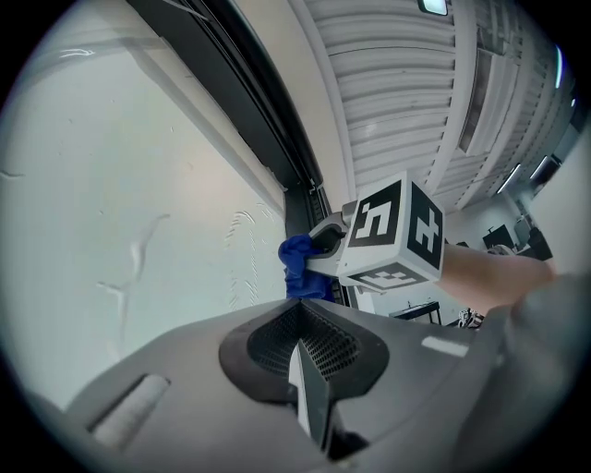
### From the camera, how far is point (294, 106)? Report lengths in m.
Depth: 0.201 m.

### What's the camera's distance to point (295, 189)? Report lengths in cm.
That's 35.3 cm.

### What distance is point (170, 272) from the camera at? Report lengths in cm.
Roughly 7.7 cm.

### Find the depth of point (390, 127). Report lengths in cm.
About 109.6 cm.

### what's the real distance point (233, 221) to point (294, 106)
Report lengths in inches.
Close to 9.1 in.

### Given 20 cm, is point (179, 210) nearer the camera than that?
yes

